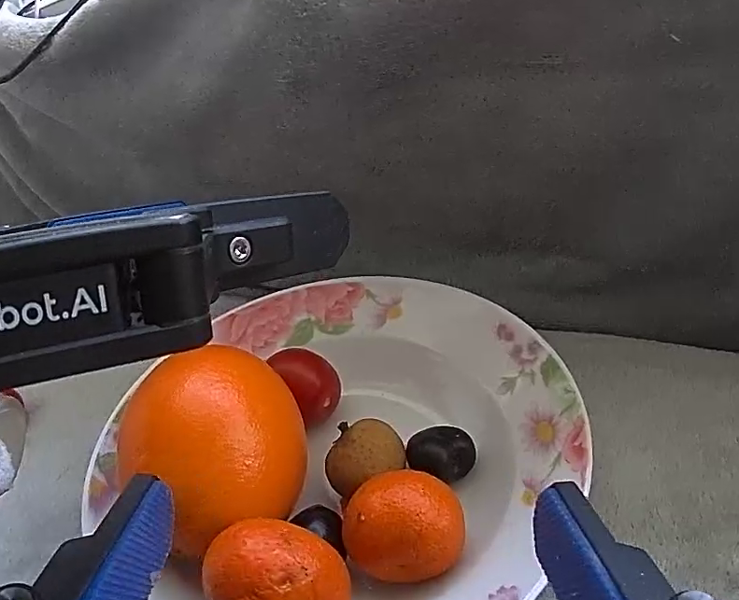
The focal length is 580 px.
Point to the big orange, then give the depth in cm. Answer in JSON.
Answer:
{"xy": [211, 447], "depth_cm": 15.7}

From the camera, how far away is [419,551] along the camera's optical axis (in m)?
0.15

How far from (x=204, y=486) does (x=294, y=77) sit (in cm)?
15.5

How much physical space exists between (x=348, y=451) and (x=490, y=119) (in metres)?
0.13

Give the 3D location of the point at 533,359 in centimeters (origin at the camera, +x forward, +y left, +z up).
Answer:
(20.5, -6.0, -2.1)

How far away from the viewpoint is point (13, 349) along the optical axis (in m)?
0.07

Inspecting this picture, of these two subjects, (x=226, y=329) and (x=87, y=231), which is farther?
(x=226, y=329)

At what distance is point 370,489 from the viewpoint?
0.16 m

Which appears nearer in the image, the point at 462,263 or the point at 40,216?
the point at 462,263

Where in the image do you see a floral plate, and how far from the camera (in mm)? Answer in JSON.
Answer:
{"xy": [543, 419], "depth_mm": 187}

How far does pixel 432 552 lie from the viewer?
151 millimetres

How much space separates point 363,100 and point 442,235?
7.1 centimetres

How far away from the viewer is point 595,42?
0.18m

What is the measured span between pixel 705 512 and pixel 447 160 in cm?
16.7

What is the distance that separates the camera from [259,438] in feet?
0.54

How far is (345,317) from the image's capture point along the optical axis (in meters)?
0.25

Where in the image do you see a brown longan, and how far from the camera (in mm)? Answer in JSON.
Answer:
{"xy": [365, 456], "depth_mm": 185}

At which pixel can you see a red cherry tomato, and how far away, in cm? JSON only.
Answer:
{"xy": [309, 382], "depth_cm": 21.7}

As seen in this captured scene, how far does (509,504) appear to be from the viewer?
0.17 metres

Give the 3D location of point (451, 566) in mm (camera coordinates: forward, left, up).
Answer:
(160, -26, -81)

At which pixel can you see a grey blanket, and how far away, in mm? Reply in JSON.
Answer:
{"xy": [580, 102], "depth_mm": 192}

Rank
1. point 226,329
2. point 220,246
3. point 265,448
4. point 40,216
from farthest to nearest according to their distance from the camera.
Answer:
point 40,216 → point 226,329 → point 265,448 → point 220,246

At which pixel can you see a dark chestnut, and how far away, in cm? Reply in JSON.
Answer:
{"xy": [442, 452], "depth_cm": 18.9}
